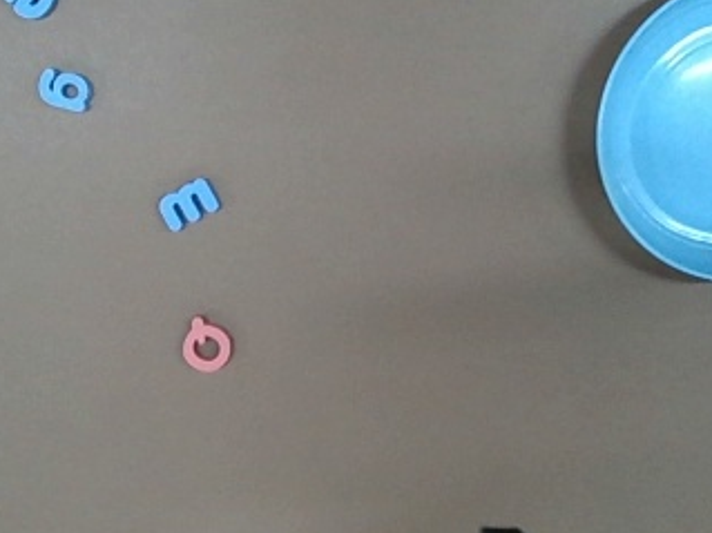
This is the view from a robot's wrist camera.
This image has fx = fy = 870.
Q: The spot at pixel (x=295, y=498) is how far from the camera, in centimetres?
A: 61.6 centimetres or so.
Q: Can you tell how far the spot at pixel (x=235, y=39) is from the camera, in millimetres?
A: It's roughly 556 millimetres from the lens.
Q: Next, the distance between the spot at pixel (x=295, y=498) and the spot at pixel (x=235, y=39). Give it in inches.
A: It's about 12.6 inches.
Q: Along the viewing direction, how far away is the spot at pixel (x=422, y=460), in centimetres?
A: Depth: 61.8 centimetres.
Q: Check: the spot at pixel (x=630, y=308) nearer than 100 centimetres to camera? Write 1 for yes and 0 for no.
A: 1
